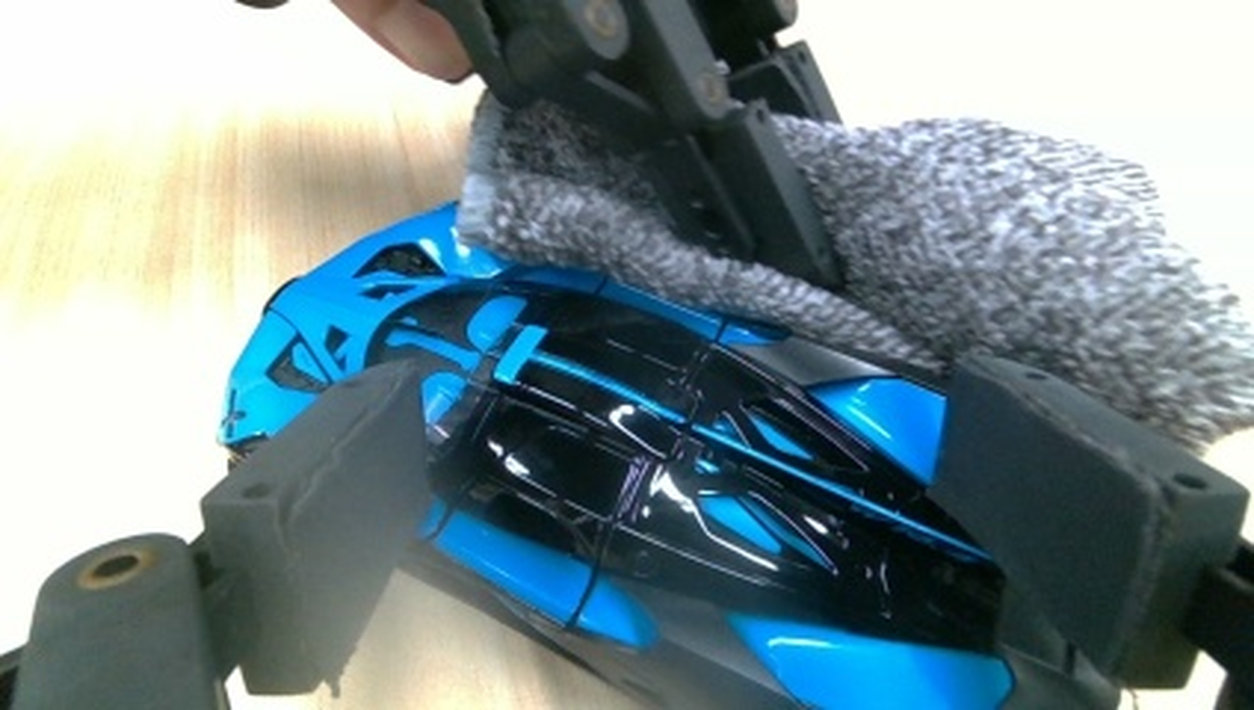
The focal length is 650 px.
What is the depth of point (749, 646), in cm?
7.5
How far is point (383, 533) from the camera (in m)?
0.075
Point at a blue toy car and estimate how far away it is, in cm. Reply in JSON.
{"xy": [681, 513], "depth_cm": 8.3}
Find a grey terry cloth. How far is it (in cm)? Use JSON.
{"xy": [1012, 258], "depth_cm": 10.2}
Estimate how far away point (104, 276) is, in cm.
15.7
